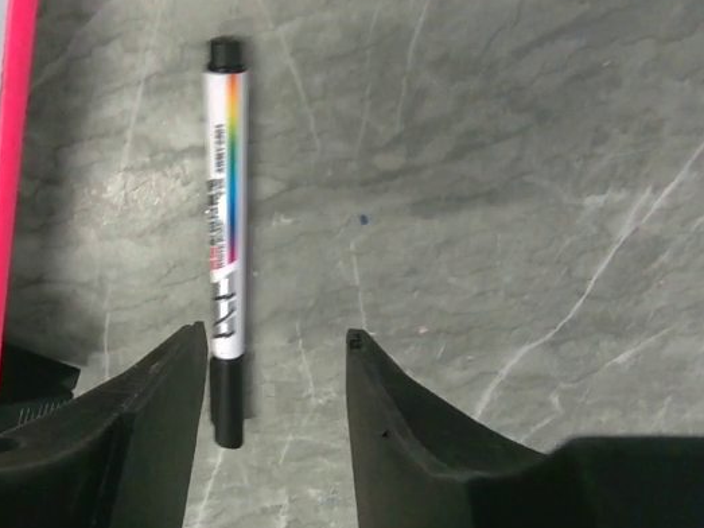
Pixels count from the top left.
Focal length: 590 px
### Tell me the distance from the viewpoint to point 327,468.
23.9 cm

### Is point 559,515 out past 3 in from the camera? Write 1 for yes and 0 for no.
0

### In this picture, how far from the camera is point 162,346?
12.5 cm

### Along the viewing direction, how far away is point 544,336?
21.2 cm

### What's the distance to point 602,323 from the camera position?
21.2 cm

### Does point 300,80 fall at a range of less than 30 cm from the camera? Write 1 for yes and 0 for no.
1

